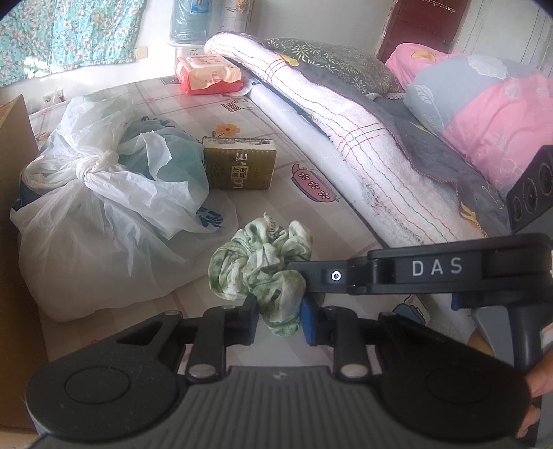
[request] Work out how far pixel (485, 151) is from the camera's viewpoint. Measure in mm.
[reply] 376 millimeters or so.
[request] Which one is deeper in the image, pixel (119, 43) or the green scrunchie @ (262, 266)?
[reply] It would be pixel (119, 43).
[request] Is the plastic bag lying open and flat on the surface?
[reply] No, it is not.
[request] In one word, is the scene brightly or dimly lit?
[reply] Brightly
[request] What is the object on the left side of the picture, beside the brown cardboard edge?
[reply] It is a white translucent plastic bag that has been tied in a knot.
